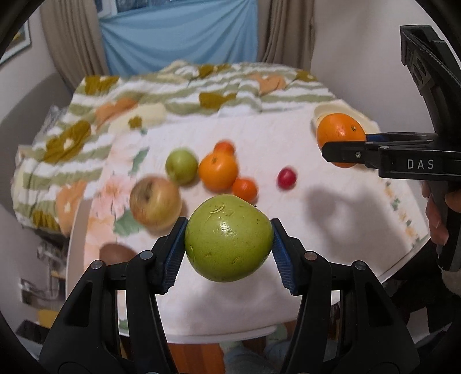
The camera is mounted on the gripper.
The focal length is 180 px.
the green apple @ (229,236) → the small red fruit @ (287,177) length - 19.1 cm
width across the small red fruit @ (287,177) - 3.0 cm
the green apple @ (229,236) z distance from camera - 8.8 cm
